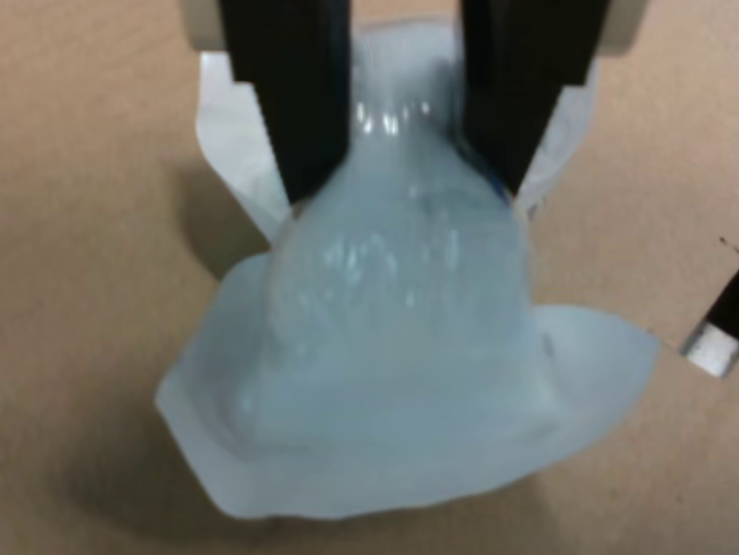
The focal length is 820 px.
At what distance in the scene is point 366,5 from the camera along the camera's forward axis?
183 millimetres

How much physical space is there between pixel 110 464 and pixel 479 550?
50mm

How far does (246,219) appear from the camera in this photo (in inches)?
5.50

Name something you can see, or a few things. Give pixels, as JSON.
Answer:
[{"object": "cotton packet", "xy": [405, 360]}]

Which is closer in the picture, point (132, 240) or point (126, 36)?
point (132, 240)

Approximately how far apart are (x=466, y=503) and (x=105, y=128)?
0.095 metres

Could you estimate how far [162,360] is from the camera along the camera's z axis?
12.1cm

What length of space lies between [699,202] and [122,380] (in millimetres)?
105

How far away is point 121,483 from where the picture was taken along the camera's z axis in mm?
108

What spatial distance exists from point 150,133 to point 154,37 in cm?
2.9

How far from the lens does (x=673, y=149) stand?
160 millimetres

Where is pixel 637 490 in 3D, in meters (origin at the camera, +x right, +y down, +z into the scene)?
(0.037, 0.029, 0.113)

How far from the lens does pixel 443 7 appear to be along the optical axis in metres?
0.185

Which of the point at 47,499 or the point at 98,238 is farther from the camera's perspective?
the point at 98,238

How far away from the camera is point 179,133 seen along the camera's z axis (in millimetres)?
152

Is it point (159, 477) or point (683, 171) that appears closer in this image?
point (159, 477)

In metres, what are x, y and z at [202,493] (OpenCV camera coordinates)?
(-0.022, 0.028, 0.108)

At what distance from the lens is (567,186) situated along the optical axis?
151 millimetres
